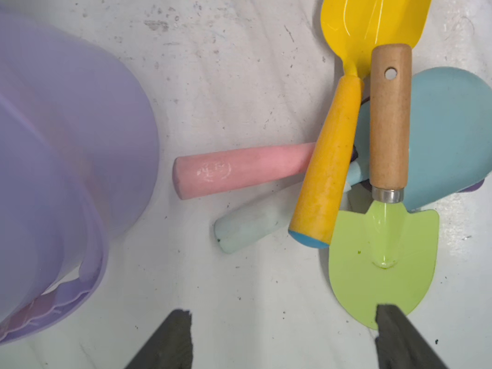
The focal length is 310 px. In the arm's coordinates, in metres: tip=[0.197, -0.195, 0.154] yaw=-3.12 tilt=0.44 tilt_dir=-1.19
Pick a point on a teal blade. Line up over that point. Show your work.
Teal blade: at (453, 134)
Where the gripper would land: (295, 234)
Gap right in the picture ~ 0.092 m
Gap up in the picture ~ 0.050 m
Picture right, in the arm's axes = (cos(yaw), sin(yaw)) = (cos(-3.12), sin(-3.12)) = (-1.000, -0.022)
Picture up, in the arm's axes = (-sin(yaw), cos(yaw)) = (0.022, -1.000)
Move = gap right * picture right + gap up * picture up = 0.092 * (-1.000, -0.022) + 0.050 * (0.022, -1.000) = (-0.091, -0.052) m
Goal = tip + move = (0.197, -0.195) + (-0.091, -0.052) = (0.106, -0.247) m
Length of the move = sqrt((-0.091)**2 + (-0.052)**2) = 0.105 m
Lined up before the move (within 0.02 m)? 0.105 >= 0.02, so no
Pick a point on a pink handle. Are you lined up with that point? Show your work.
Pink handle: at (241, 170)
Where the gripper would land: (295, 234)
Gap right in the picture ~ -0.034 m
Gap up in the picture ~ 0.030 m
Picture right, in the arm's axes = (cos(yaw), sin(yaw)) = (cos(-3.12), sin(-3.12)) = (-1.000, -0.022)
Picture up, in the arm's axes = (-sin(yaw), cos(yaw)) = (0.022, -1.000)
Move = gap right * picture right + gap up * picture up = -0.034 * (-1.000, -0.022) + 0.030 * (0.022, -1.000) = (0.035, -0.029) m
Goal = tip + move = (0.197, -0.195) + (0.035, -0.029) = (0.232, -0.224) m
Length of the move = sqrt(0.035**2 + (-0.029)**2) = 0.045 m
Lined up (within 0.02 m)? 0.045 >= 0.02, so no
